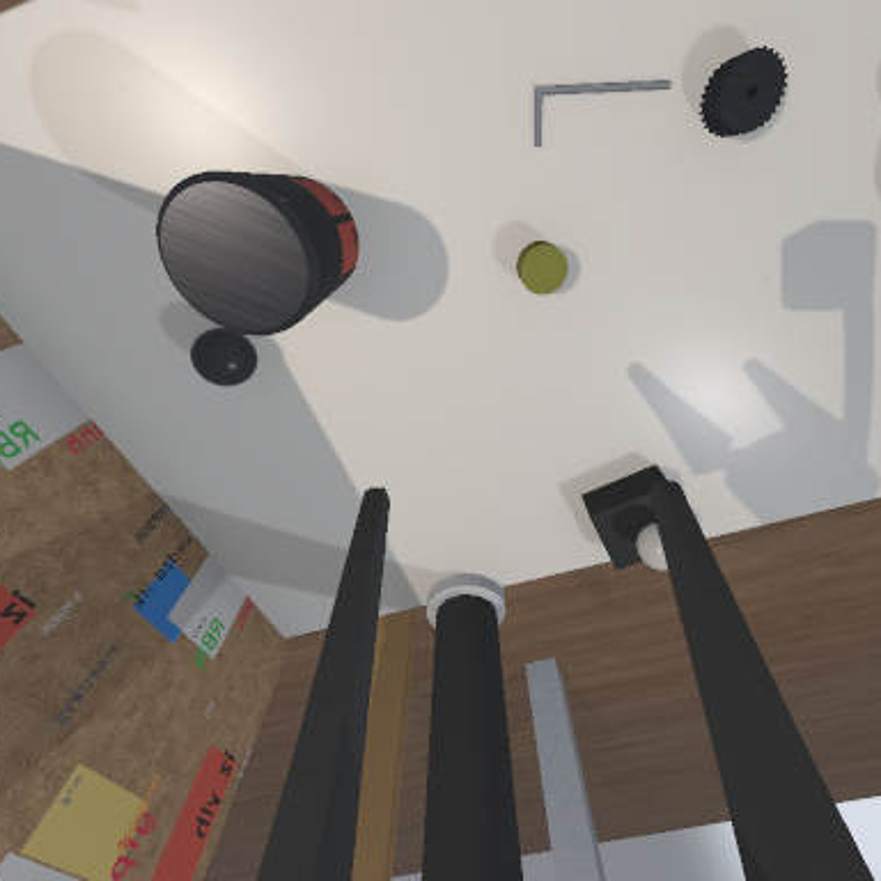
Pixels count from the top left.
Measured at the fingertips, my distance to the box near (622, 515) is 309 millimetres.
The left/right gap between the gripper fingers and the cylinder near (542, 267) measures 35 millimetres to the right.
In the gripper's forward direction, the gap from the tips to the cylinder near (542, 267) measures 212 millimetres.
Looking through the camera, the ball near (223, 356) is about 298 millimetres away.
Horizontally, the hex key is offset from the gripper to the right.
To bring the tool in line with the ball near (223, 356), nudge it left.
Moving straight along its axis, the tool tip reaches the level of the can near (255, 246) after 135 millimetres.
